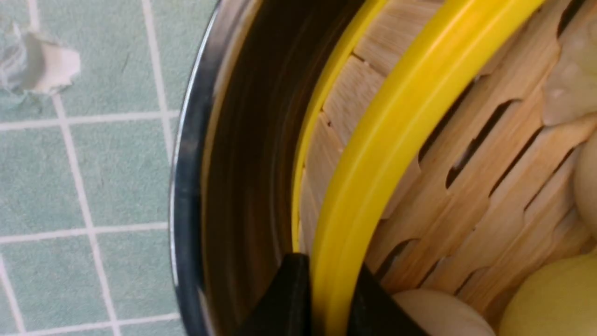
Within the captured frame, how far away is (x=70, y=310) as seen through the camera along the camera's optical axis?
19.6 cm

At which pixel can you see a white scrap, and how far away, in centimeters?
[46, 70], 16.8 centimeters

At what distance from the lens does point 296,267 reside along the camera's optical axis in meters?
0.104

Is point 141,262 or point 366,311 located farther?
point 141,262

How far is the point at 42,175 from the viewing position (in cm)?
17.9

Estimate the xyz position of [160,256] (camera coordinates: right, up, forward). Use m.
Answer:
(-0.068, -0.037, 0.196)

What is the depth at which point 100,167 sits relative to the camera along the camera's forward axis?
181 millimetres

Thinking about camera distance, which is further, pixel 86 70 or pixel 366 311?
pixel 86 70

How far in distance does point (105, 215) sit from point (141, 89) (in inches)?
2.28

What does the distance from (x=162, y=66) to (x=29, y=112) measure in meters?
0.056

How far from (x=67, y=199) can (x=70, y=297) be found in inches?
1.84

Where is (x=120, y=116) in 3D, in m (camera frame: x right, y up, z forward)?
(-0.078, 0.025, 0.177)

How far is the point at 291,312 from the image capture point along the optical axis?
0.083 meters

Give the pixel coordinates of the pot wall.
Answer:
(233, 186)

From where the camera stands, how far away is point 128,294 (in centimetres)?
19.8

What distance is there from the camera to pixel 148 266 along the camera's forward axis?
19.6cm

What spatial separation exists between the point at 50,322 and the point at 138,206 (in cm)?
7.0

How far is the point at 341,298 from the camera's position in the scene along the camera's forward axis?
3.40 inches
